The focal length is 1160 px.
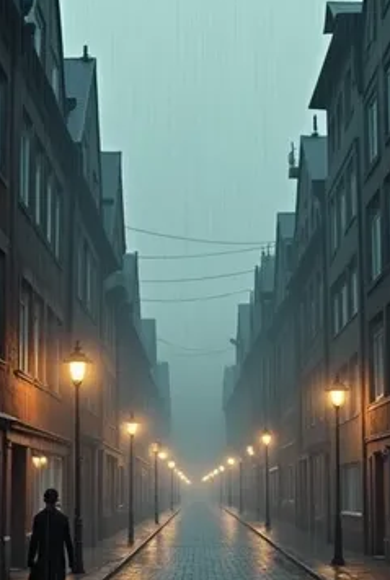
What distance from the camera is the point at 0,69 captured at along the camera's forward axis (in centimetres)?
2281

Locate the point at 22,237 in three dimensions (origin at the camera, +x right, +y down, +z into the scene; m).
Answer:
(-3.61, -1.10, 24.36)

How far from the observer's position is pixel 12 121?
922 inches

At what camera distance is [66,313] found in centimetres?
3157

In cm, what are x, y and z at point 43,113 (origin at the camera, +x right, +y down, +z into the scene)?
(-361, -420, 2792)

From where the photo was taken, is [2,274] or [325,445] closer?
[2,274]

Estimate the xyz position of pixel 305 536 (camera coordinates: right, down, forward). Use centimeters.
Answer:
(394, 878, 4063)

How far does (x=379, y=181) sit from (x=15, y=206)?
935 centimetres

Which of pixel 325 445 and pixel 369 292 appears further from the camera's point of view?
pixel 325 445

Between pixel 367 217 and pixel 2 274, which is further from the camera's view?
pixel 367 217

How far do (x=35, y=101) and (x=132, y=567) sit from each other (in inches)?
448

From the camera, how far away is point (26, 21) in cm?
2562

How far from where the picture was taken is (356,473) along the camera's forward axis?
106 ft

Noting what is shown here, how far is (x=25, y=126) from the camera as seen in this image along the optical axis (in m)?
25.7

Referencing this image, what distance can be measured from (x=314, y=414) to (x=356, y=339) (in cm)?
1132

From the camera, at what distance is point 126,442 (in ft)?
174

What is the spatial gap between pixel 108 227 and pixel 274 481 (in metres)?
21.4

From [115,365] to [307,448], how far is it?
850 centimetres

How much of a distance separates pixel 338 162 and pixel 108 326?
1283cm

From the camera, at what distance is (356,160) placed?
32.1m

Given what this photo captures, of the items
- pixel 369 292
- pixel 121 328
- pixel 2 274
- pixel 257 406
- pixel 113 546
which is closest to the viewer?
pixel 2 274

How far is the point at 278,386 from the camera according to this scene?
5830 cm

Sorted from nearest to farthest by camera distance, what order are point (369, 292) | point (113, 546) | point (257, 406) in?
point (369, 292), point (113, 546), point (257, 406)
